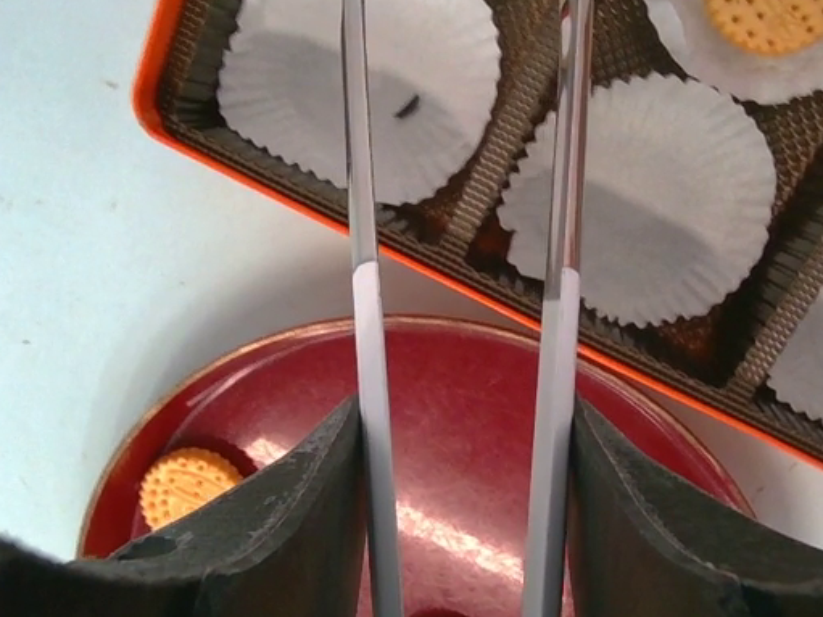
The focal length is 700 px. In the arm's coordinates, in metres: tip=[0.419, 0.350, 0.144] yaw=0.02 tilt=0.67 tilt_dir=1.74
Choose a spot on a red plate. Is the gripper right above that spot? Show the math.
Red plate: at (253, 403)
Spot straight below the gripper: (505, 301)
Gap right in the image ≈ -0.104 m
Gap up in the image ≈ -0.045 m
Image right, in the arm's axes = (cos(yaw), sin(yaw)) = (cos(0.02), sin(0.02)) = (1.000, 0.020)
Image up, in the arm's axes = (-sin(yaw), cos(yaw)) = (-0.020, 1.000)
Move = gap right × image right + gap up × image up = -0.104 × (1.000, 0.020) + (-0.045) × (-0.020, 1.000) = (-0.103, -0.047) m
Target = tip + move = (0.419, 0.350) + (-0.103, -0.047) = (0.316, 0.303) m
Distance to move = √((-0.103)² + (-0.047)²) = 0.113 m
Lined up (within 0.02 m)? 0.113 ≥ 0.02, so no
